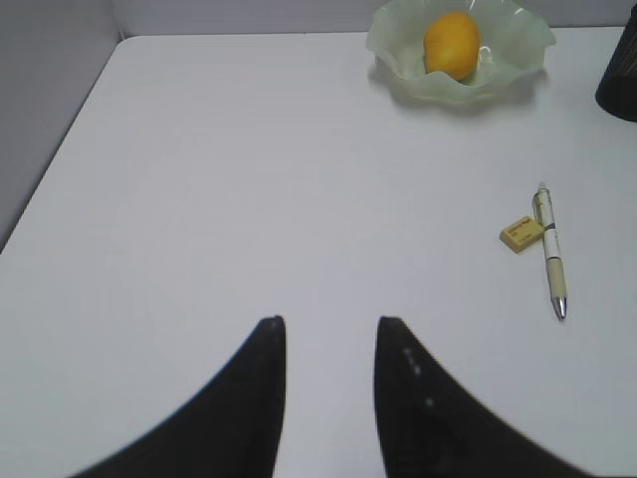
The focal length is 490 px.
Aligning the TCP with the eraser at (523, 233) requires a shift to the right.
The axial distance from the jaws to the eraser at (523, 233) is 29.5cm.
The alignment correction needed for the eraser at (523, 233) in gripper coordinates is 17.3cm right and 8.9cm down.
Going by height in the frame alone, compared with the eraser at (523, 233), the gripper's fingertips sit lower.
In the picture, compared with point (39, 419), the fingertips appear higher.
